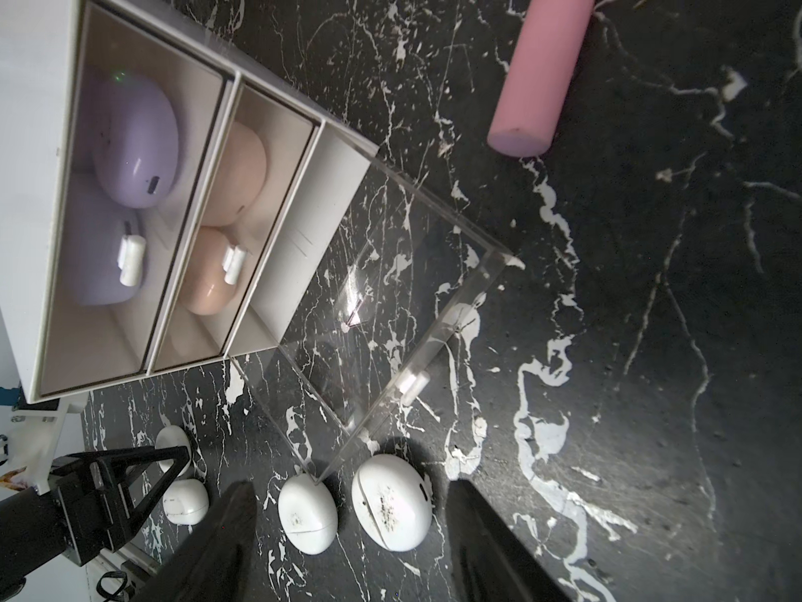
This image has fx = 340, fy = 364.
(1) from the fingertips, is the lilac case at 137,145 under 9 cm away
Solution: no
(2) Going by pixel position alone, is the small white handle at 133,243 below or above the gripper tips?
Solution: above
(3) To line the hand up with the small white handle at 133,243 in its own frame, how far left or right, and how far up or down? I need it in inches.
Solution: 3.6 in left; 1.8 in up
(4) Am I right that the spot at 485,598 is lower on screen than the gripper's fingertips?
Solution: yes
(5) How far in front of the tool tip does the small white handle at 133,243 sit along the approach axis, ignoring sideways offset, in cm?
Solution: 7.2 cm
